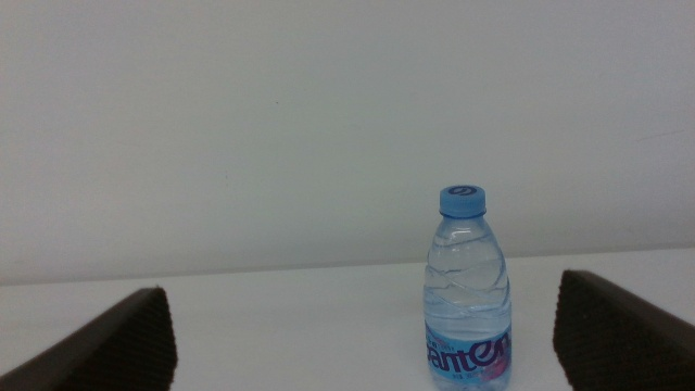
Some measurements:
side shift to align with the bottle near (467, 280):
3.1 inches to the right
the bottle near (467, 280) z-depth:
13.4 inches
